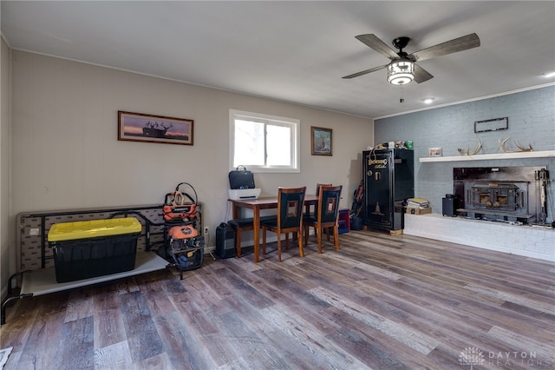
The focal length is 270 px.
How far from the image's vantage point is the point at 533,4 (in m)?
2.12

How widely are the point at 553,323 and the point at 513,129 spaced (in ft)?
11.2

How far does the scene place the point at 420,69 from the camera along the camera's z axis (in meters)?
2.76

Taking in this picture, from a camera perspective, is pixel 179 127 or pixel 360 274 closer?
pixel 360 274

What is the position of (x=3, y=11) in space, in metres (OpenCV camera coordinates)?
(-2.20, -1.39, 2.19)

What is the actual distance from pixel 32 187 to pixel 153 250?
1.43 meters

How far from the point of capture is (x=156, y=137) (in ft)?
11.9

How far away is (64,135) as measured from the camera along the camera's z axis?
121 inches

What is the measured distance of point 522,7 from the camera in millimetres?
2160

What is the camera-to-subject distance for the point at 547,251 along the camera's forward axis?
3707mm

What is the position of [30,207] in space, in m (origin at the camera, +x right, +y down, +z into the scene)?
(-2.63, 0.24, 2.90)

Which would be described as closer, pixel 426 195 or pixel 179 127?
pixel 179 127

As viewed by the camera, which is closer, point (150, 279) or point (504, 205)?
point (150, 279)

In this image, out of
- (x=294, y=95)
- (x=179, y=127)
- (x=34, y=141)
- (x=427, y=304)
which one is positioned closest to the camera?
(x=427, y=304)

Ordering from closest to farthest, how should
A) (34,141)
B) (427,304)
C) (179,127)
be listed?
1. (427,304)
2. (34,141)
3. (179,127)

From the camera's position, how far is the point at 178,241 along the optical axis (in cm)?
324

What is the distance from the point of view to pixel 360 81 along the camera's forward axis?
3.86 meters

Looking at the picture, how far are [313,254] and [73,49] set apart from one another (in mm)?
3772

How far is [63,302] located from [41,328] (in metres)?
0.47

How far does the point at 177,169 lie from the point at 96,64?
1534mm

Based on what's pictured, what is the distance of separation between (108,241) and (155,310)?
851mm

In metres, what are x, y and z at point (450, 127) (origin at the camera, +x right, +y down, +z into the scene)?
(3.25, -1.08, 5.11)

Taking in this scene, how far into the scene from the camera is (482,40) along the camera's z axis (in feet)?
8.84
